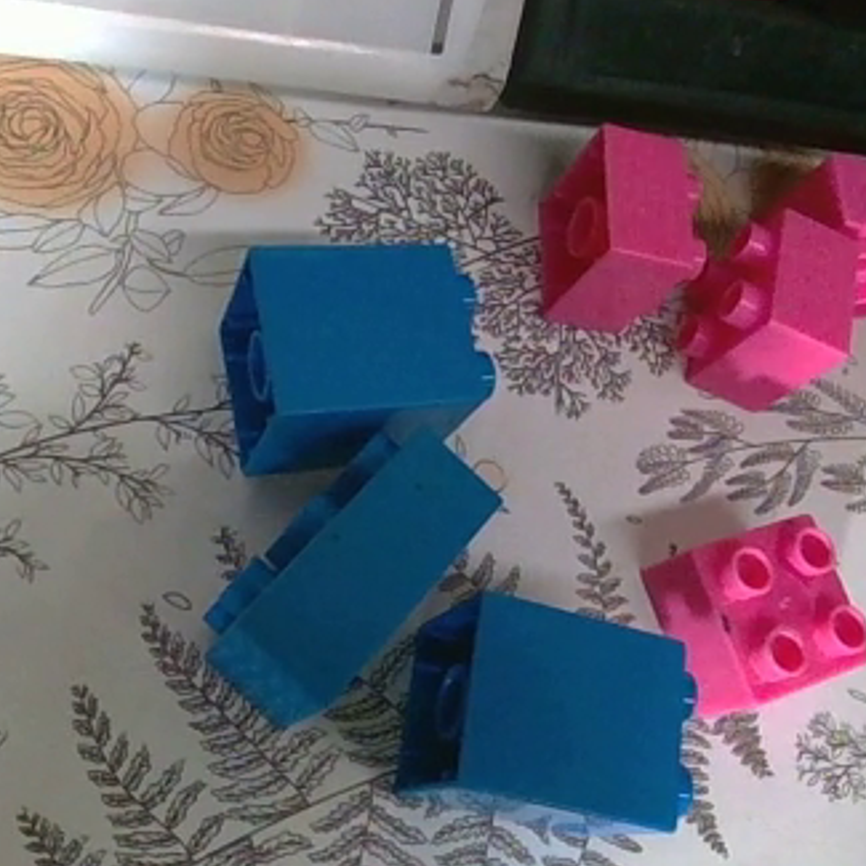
Is advancing the gripper 10 cm too little to take its fingertips up to the black tray at (763, 89)? Return JSON. -> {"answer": true}
is the black tray at (763, 89) right of the gripper? Return JSON. -> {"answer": true}
Considering only down and up in the image, which one backs the gripper off from the black tray at (763, 89)? Return JSON. -> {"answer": "down"}
